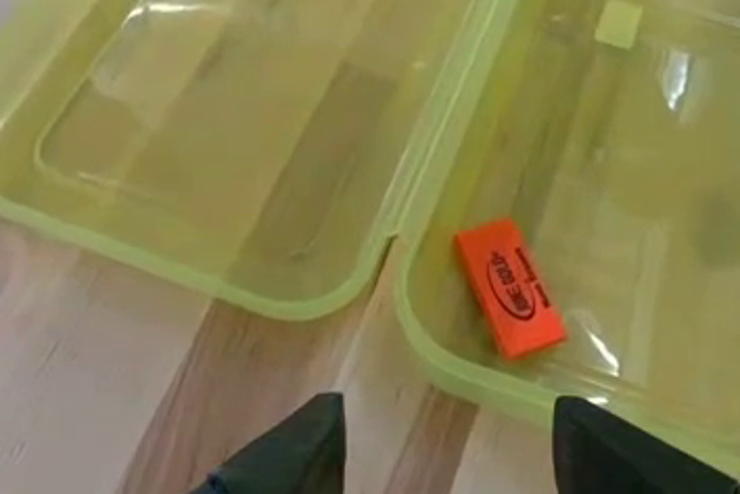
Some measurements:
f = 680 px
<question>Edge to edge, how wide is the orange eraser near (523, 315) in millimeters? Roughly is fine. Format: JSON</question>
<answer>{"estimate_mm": 20}</answer>
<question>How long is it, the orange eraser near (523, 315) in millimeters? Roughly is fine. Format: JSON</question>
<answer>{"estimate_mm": 44}</answer>
